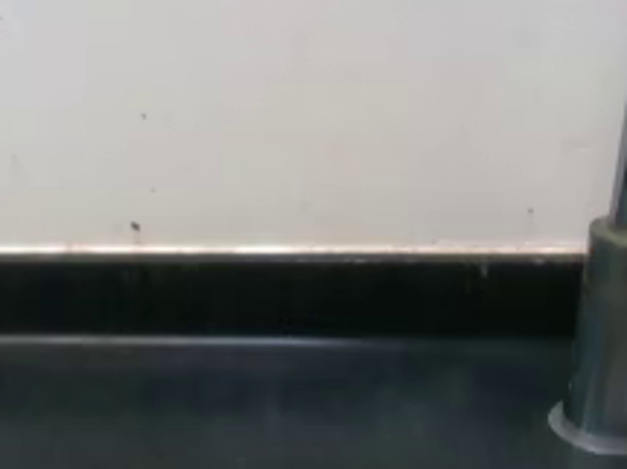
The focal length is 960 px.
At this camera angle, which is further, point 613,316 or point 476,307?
point 476,307

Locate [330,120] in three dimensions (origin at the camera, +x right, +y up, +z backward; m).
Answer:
(0.007, 0.051, -0.444)

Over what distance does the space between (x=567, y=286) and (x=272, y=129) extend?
15.4 cm

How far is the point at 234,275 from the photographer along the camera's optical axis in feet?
1.483

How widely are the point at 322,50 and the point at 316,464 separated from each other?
18.3cm

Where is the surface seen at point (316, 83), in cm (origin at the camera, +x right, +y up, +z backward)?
(0.0, 6.7, -43.9)

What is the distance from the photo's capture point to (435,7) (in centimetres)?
43.0

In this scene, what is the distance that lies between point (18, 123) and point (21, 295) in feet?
0.271

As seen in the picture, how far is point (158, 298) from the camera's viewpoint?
455mm

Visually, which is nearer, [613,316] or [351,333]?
[613,316]

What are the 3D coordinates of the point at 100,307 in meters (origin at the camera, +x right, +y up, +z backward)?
(-0.104, -0.036, -0.457)

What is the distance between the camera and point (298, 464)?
366 millimetres

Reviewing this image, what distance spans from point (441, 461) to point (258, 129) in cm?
17.3

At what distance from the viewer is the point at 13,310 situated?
1.501 ft

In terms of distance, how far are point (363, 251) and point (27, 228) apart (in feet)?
0.536

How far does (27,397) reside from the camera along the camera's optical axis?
0.411m

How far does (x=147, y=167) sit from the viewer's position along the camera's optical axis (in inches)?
17.74

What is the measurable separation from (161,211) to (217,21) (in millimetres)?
92

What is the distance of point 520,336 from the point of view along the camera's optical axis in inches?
18.02

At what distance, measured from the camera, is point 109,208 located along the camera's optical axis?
0.457 m
